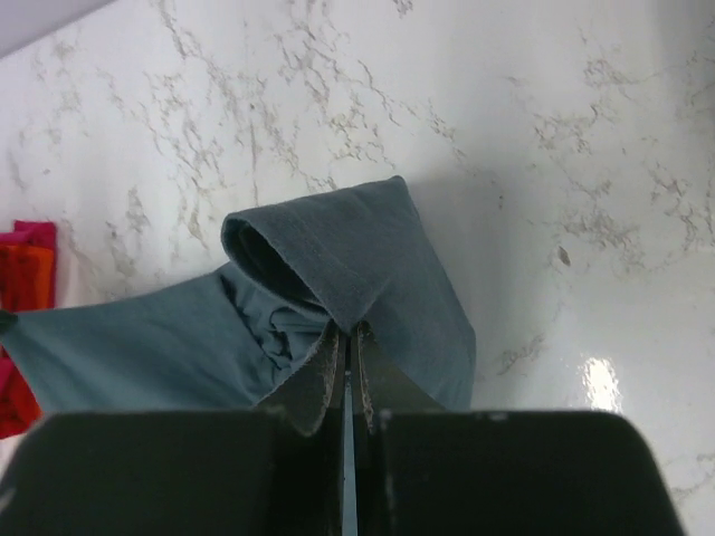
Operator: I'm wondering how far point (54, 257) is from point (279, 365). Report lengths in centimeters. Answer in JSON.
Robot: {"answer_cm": 32.0}
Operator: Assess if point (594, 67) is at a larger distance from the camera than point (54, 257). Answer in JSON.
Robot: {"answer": false}
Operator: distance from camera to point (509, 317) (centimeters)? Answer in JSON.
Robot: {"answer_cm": 29.5}
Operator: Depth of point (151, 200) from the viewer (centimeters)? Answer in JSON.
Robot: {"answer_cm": 43.7}
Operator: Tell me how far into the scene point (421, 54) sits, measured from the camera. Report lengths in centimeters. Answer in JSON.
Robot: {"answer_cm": 33.3}
